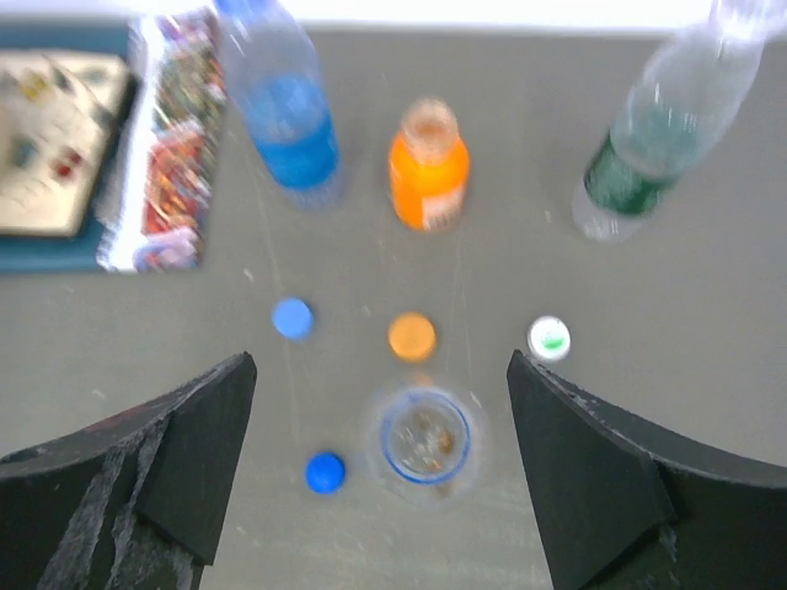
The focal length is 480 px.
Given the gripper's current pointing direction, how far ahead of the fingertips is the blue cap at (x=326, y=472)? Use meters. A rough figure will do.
0.05 m in the pointing direction.
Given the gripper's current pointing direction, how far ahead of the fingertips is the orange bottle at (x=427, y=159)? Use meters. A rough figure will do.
0.23 m in the pointing direction.
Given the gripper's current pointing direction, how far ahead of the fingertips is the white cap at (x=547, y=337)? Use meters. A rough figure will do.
0.15 m in the pointing direction.
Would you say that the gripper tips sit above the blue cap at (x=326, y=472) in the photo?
Yes.
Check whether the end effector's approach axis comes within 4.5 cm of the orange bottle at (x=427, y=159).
no
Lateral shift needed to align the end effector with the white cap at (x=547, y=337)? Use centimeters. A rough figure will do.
Maybe 13 cm to the right.
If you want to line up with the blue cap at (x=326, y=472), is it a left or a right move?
Left, as far as I can tell.
